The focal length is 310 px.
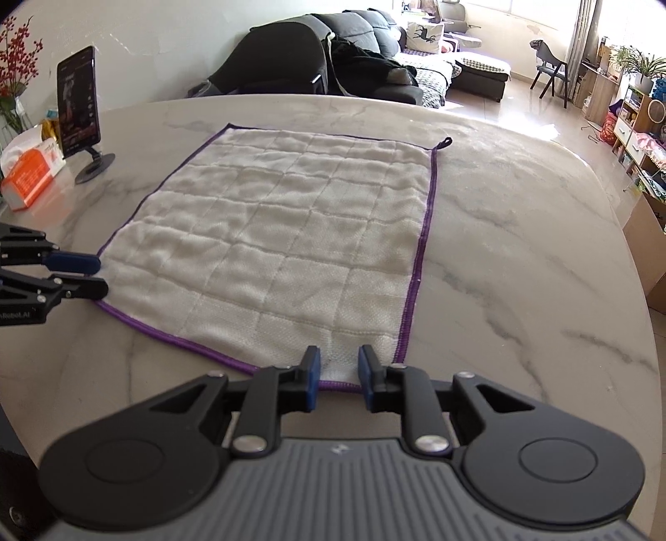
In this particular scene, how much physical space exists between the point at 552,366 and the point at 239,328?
0.203 meters

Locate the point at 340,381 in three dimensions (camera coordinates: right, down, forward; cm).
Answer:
(-0.2, 5.7, 16.4)

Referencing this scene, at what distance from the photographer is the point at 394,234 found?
0.763 feet

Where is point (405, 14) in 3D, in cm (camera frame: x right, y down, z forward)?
(75.4, -318.2, 267.3)

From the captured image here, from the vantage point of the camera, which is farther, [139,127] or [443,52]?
[443,52]

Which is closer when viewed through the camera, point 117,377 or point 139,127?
point 117,377

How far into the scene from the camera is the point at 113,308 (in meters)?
0.196

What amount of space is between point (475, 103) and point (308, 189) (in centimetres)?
296.5

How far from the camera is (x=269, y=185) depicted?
27.9 cm

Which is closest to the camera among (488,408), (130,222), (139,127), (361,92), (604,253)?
(488,408)

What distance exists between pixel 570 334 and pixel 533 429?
170 millimetres

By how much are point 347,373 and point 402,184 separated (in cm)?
18.3

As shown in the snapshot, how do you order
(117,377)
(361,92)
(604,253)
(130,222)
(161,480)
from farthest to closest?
(361,92)
(130,222)
(604,253)
(117,377)
(161,480)

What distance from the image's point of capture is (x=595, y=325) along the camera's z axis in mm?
177

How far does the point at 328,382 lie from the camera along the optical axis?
0.534ft

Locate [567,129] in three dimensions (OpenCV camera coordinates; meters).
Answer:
(2.292, -1.522, 2.282)

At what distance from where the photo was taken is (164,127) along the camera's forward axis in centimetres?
42.8

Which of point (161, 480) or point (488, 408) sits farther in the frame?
point (488, 408)

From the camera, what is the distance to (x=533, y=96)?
286.4cm

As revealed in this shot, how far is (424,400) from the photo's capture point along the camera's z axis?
75 millimetres

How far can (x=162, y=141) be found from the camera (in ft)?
1.269

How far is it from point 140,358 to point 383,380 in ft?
0.559

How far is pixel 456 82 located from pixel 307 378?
3.353 meters
